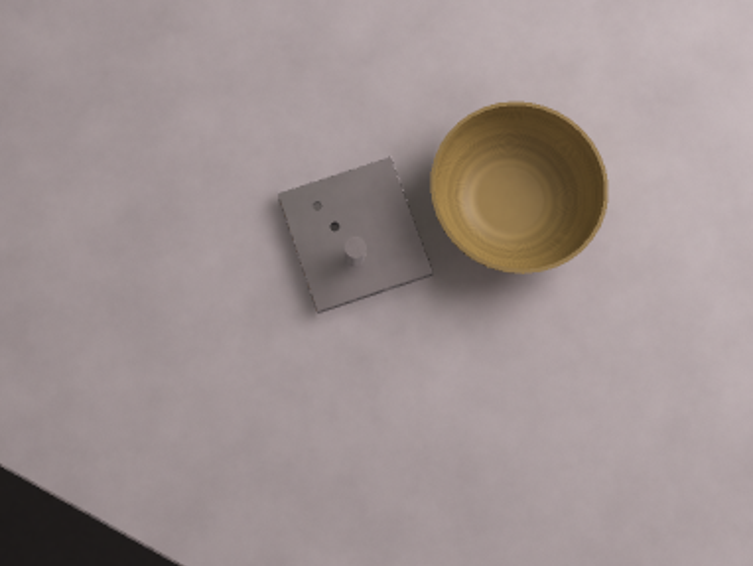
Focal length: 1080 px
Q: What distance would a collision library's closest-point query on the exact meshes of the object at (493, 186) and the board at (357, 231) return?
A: Roughly 23 mm.
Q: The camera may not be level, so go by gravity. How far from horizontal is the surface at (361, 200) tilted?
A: Roughly 0 degrees.
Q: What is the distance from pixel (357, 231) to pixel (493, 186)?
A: Roughly 111 mm.
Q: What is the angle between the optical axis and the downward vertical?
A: Roughly 10 degrees.
